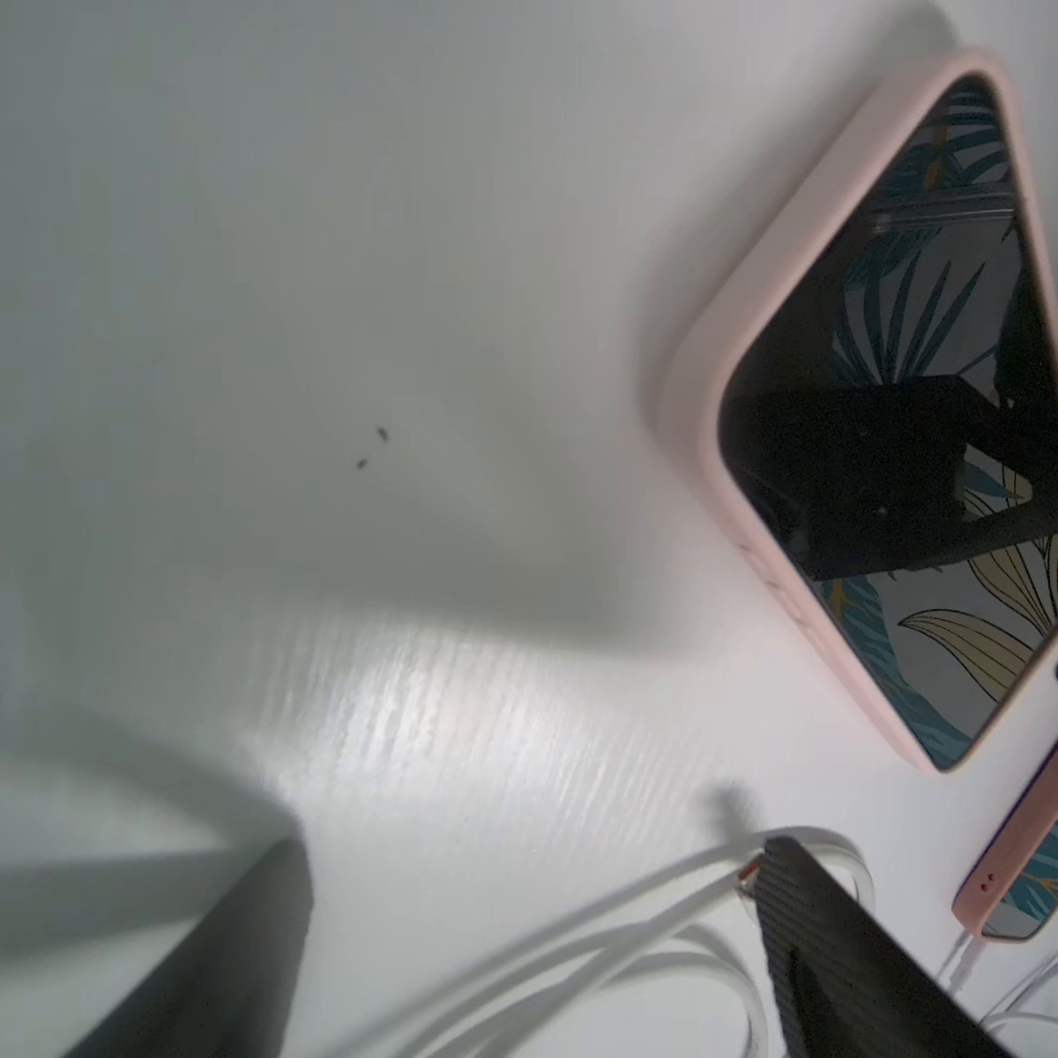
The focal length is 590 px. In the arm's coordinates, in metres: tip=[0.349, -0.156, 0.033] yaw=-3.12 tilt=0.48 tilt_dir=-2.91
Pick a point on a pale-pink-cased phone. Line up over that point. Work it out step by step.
Pale-pink-cased phone: at (899, 104)
Where the gripper would land: (493, 793)
Error right in the image: about 0.065 m
Error up in the image: about 0.105 m
Image right, in the arm's axes = (cos(yaw), sin(yaw)) = (cos(-3.12), sin(-3.12)) = (-1.000, -0.022)
Image up, in the arm's axes = (-sin(yaw), cos(yaw)) = (0.022, -1.000)
Move = error right * image right + error up * image up = 0.065 * (-1.000, -0.022) + 0.105 * (0.022, -1.000) = (-0.063, -0.106) m
Goal = tip + move = (0.349, -0.156) + (-0.063, -0.106) = (0.286, -0.262) m
Length of the move = sqrt((-0.063)^2 + (-0.106)^2) = 0.123 m
Lined up already (within 0.02 m)? 0.123 >= 0.02, so no
